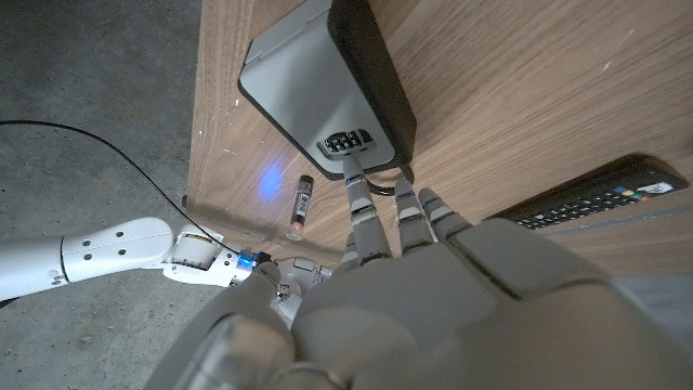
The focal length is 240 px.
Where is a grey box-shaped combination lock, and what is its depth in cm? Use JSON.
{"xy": [318, 80], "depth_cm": 14.3}
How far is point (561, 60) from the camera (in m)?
0.152
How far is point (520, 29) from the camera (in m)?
0.142
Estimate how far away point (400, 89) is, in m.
0.180
